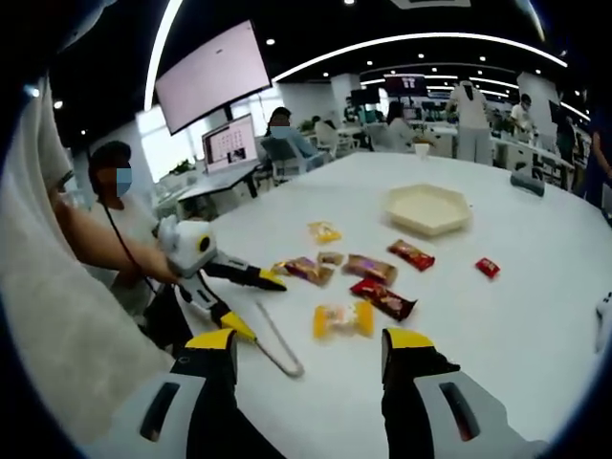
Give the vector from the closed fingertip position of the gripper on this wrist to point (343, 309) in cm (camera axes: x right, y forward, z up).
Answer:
(3.1, 11.2, -3.5)

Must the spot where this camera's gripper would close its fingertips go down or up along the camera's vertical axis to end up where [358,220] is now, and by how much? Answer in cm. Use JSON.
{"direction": "up", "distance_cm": 9.3}

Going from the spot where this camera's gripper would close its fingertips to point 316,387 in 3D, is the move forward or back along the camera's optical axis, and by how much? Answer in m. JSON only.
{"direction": "forward", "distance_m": 0.045}

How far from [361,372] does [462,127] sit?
230.5 centimetres

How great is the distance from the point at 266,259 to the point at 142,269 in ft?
0.809

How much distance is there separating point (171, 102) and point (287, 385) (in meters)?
1.150

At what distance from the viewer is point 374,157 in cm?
99.9

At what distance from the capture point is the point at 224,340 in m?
0.087

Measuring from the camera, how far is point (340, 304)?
9.72 inches

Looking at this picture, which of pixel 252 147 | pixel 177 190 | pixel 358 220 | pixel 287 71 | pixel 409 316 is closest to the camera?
pixel 409 316

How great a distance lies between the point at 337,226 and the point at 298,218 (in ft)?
0.389

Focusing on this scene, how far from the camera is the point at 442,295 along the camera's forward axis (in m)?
0.231

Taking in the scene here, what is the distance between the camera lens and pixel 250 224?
56.6 cm

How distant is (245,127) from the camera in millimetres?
777

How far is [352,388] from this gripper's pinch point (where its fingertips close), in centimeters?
11.4

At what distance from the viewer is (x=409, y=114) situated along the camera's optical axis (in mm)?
2301

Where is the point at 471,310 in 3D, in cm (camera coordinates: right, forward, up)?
(21.7, 19.3, -9.9)

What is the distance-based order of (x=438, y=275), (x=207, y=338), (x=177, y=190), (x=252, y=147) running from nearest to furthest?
(x=207, y=338) → (x=438, y=275) → (x=252, y=147) → (x=177, y=190)

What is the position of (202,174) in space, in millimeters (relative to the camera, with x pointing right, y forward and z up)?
(-1232, 2012, 715)

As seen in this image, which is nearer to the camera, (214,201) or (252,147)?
(252,147)

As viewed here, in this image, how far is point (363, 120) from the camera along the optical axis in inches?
133.39

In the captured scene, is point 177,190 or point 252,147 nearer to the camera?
point 252,147

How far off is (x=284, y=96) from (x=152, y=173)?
387.4cm

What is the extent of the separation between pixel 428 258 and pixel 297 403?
274 mm

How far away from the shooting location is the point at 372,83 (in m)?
4.628

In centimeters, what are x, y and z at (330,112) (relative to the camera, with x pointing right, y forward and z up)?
(64.5, 546.9, 390.2)

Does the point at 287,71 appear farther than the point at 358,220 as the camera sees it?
Yes
